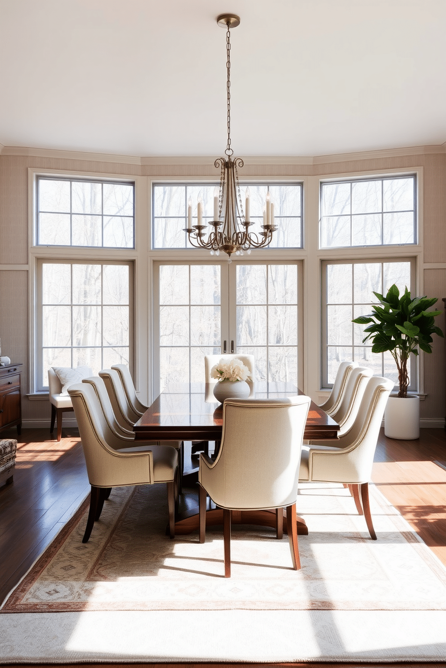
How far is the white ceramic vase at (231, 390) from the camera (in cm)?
328.9
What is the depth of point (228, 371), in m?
3.297
